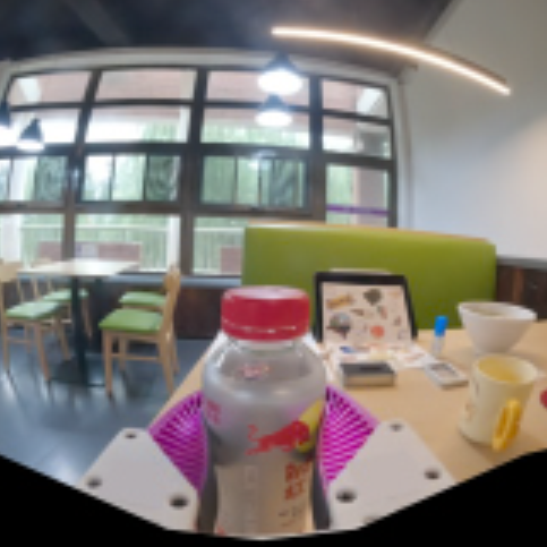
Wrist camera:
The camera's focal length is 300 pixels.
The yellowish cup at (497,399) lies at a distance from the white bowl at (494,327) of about 1 foot.
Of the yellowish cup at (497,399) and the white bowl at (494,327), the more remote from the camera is the white bowl.
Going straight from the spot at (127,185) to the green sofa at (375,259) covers 9 feet.
